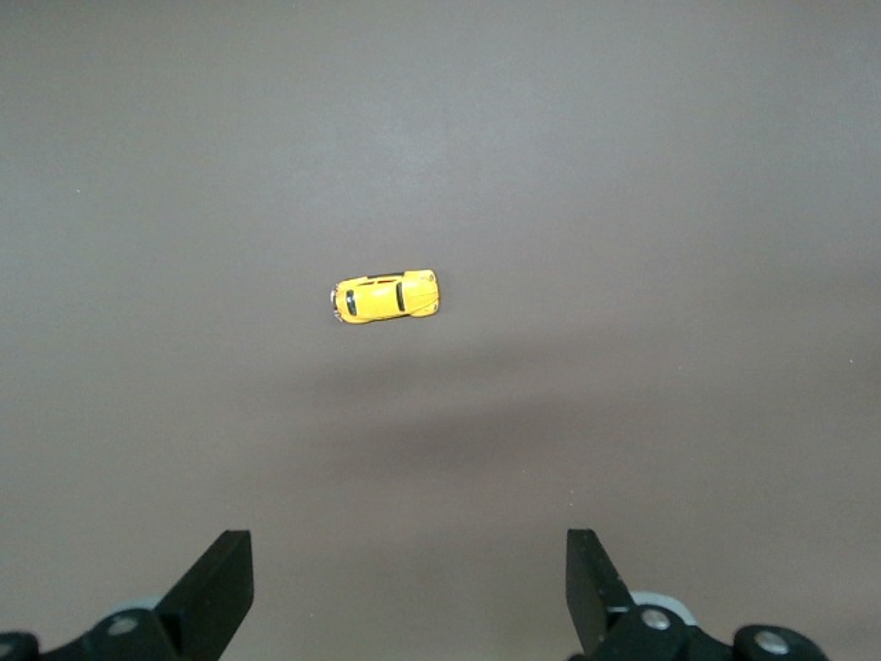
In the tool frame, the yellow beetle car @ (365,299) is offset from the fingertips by 2.7 inches to the left, 2.6 inches up and 14.8 inches forward.
